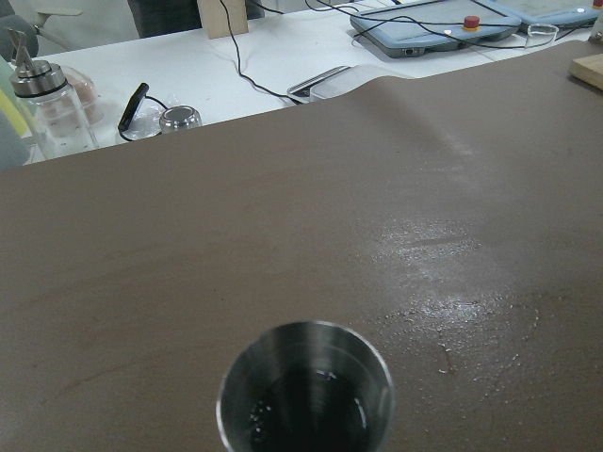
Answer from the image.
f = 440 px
How far into the scene is the spot at (199,438), counting from the camera? Measure in mm. Tell me briefly.
226 mm or so.
How far into the scene is the spot at (150,66), counting from the camera? Measure in mm. Tell me briefly.
891 mm or so.
How far into the scene is the spot at (239,407), counting from the camera? Measure in mm. Tell me briefly.
126 mm or so.
How far into the scene is the spot at (29,192), counting from the camera? Measure in mm. Tell me briefly.
399 mm or so.
How far into the scene is the spot at (121,75), counting from the camera? Measure in mm. Tell me briefly.
862 mm or so.
How far into the scene is the spot at (25,299), counting from the camera? Measure in mm. Tell me briefly.
303 mm or so.
i need the depth for the spot at (491,333)
Measure in mm. Tell me briefly.
Maybe 262 mm.
